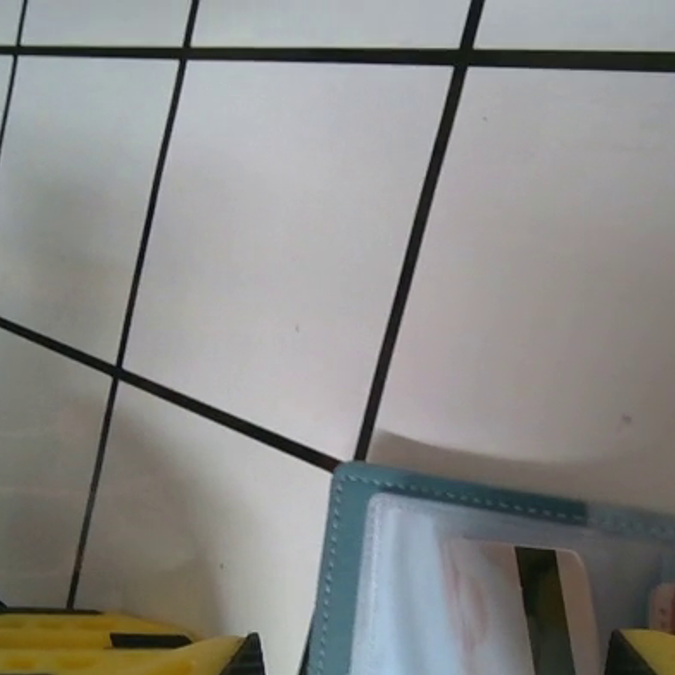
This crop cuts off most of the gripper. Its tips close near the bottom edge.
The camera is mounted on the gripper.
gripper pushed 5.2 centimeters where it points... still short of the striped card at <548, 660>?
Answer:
Nope
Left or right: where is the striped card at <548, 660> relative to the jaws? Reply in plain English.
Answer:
Right.
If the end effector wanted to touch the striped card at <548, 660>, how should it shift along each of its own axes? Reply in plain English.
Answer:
It's 2.2 centimeters to the right, 2.3 centimeters down and 2.4 centimeters forward in the gripper's frame.
